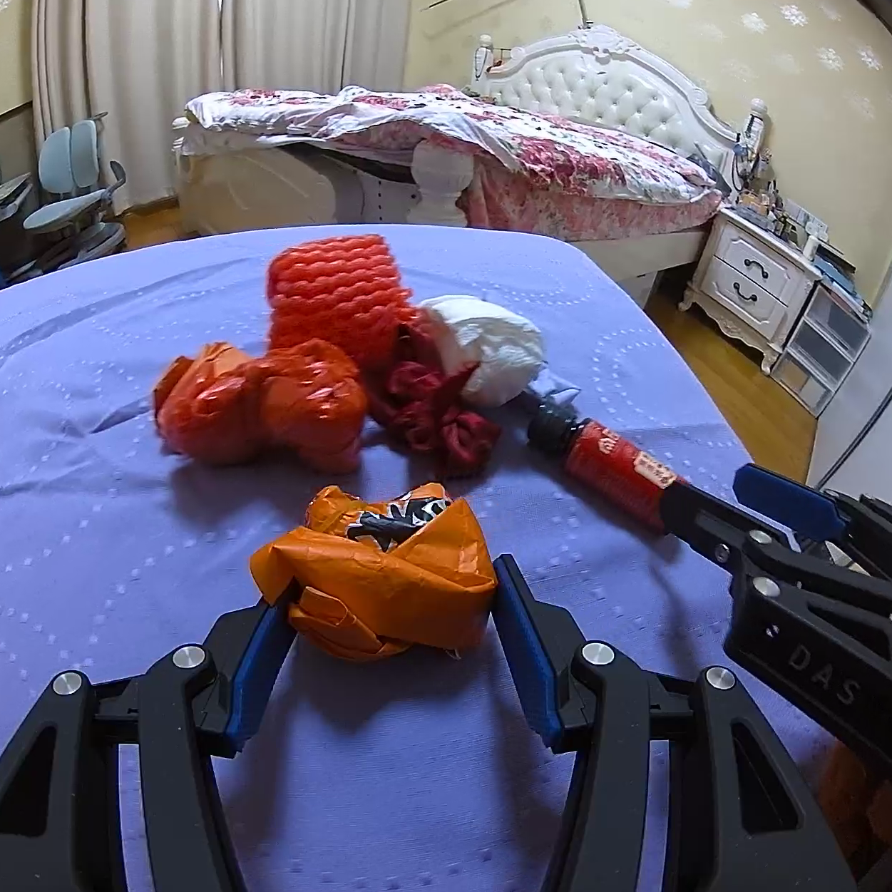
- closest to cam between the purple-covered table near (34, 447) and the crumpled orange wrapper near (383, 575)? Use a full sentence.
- Measured from the camera, the closer of the purple-covered table near (34, 447) and the crumpled orange wrapper near (383, 575) is the crumpled orange wrapper.
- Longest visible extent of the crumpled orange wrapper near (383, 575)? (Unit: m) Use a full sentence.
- The estimated length of the crumpled orange wrapper near (383, 575) is 0.058 meters.
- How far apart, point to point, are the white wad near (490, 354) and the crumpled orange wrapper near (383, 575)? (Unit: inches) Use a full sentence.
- The distance separating the white wad near (490, 354) and the crumpled orange wrapper near (383, 575) is roughly 3.8 inches.
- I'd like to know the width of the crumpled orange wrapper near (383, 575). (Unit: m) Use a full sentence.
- The span of the crumpled orange wrapper near (383, 575) from edge to edge is 0.040 meters.
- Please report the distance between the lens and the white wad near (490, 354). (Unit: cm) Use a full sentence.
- Looking through the camera, the white wad near (490, 354) is about 15.6 centimeters away.
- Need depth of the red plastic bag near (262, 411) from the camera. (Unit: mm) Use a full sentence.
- The estimated depth of the red plastic bag near (262, 411) from the camera is 139 millimeters.
